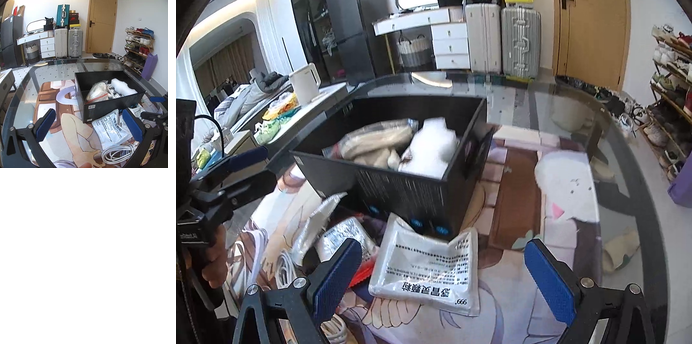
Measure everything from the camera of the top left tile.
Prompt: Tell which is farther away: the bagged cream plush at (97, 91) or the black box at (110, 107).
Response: bagged cream plush

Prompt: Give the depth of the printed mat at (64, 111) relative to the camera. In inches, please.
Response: 7.9

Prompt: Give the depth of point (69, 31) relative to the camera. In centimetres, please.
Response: 145.2

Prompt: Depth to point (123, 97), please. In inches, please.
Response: 5.8

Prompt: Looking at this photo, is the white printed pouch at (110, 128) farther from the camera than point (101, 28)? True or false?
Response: False

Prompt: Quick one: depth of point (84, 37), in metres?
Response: 2.029

